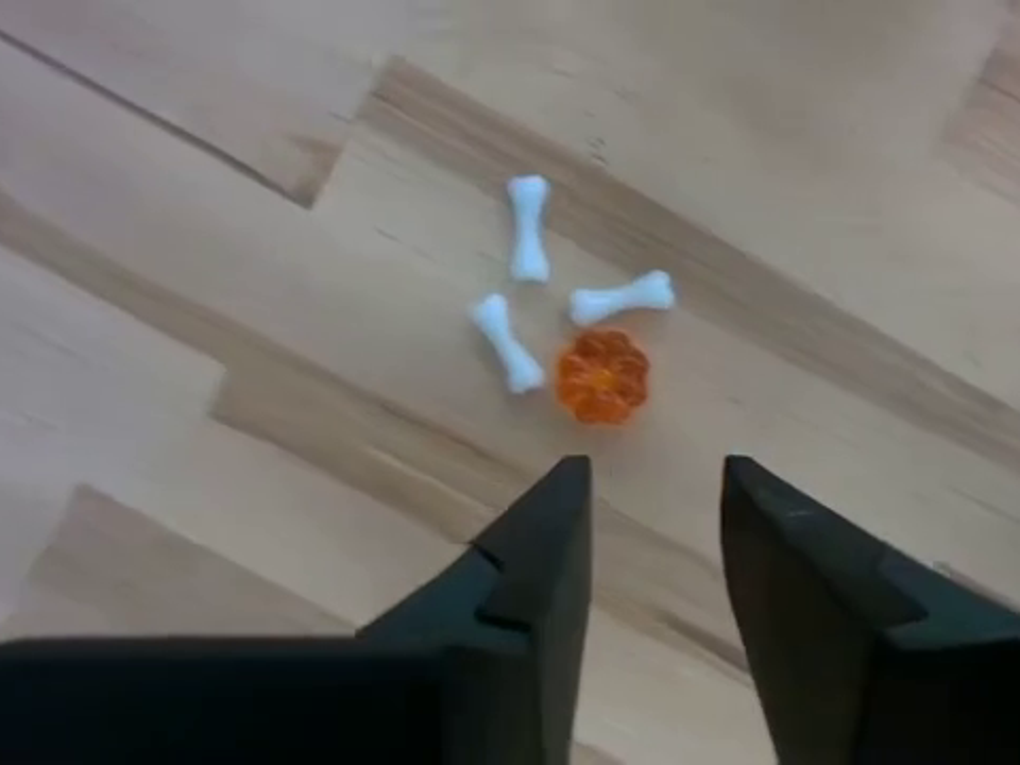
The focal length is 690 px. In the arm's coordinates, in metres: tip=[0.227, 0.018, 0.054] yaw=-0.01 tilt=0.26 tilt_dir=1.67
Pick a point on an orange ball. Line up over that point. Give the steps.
Orange ball: at (602, 362)
Where the gripper would land: (653, 425)
Error right in the picture ≈ -0.013 m
Error up in the picture ≈ 0.016 m
Picture right, in the arm's axes = (cos(yaw), sin(yaw)) = (cos(-0.01), sin(-0.01)) = (1.000, -0.010)
Picture up, in the arm's axes = (-sin(yaw), cos(yaw)) = (0.010, 1.000)
Move = error right × picture right + error up × picture up = -0.013 × (1.000, -0.010) + 0.016 × (0.010, 1.000) = (-0.013, 0.016) m
Target = tip + move = (0.227, 0.018) + (-0.013, 0.016) = (0.214, 0.034) m
Length of the move = √((-0.013)² + 0.016²) = 0.021 m
Lined up already (within 0.02 m)? 0.021 ≥ 0.02, so no
